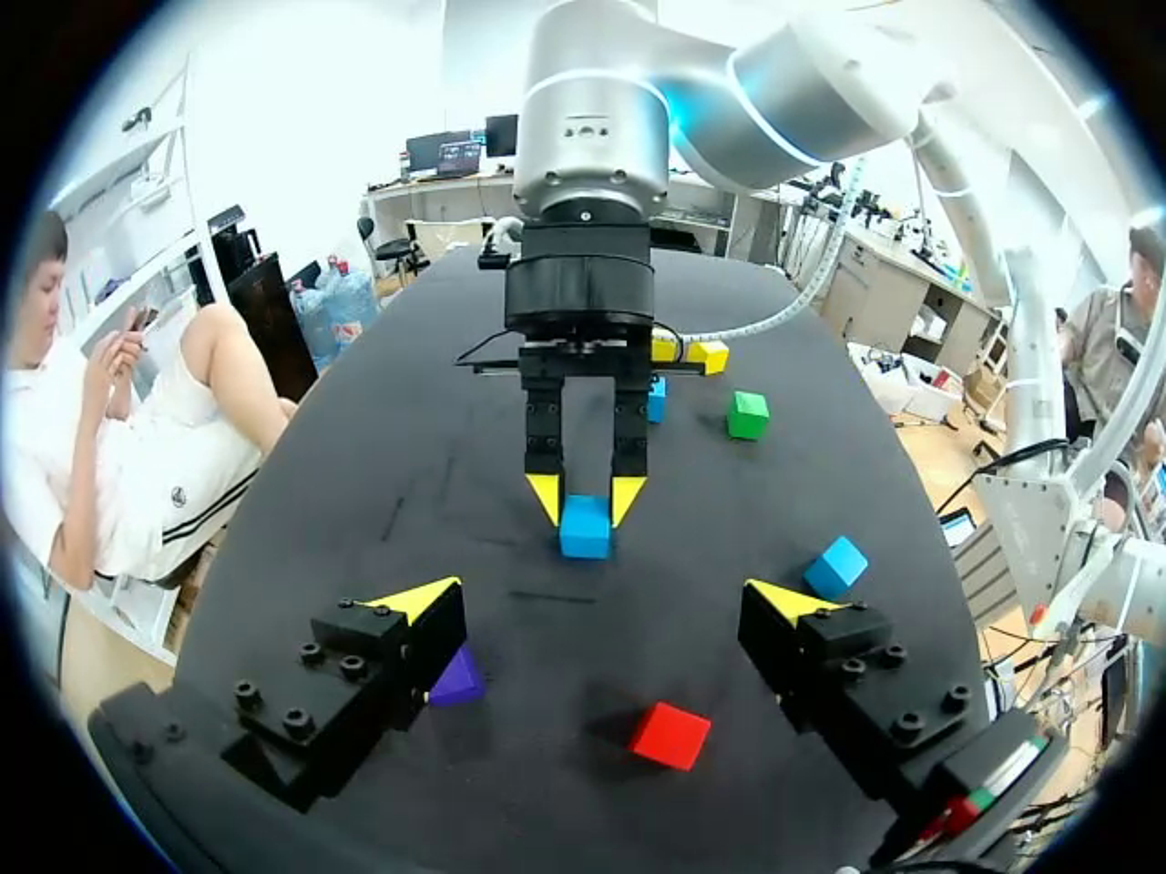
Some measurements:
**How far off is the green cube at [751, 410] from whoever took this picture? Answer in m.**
Estimated at 0.314 meters.

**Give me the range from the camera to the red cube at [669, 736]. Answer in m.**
Somewhere near 0.146 meters.

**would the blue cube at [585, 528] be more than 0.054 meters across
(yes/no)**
no

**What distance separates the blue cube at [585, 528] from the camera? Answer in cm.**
That's 22.9 centimeters.

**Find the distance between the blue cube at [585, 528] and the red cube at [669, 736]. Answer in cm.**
13.1 centimeters

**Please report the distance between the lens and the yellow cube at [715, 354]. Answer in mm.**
Close to 377 millimeters.

